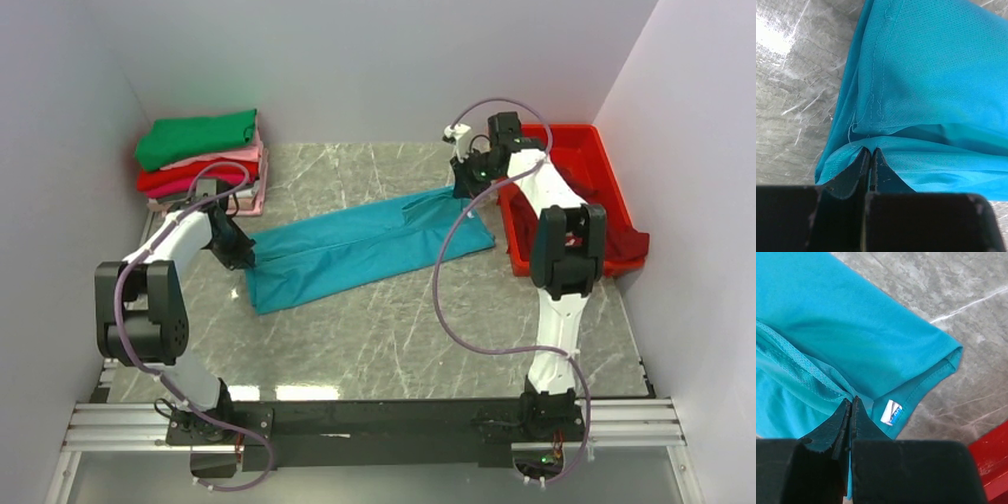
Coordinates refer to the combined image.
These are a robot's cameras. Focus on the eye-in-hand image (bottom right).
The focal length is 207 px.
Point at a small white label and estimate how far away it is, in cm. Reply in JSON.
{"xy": [892, 411], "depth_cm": 22.2}
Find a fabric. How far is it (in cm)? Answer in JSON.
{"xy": [819, 320], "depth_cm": 21.5}
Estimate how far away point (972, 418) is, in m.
0.223
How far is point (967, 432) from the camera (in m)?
0.227
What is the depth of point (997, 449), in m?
0.188
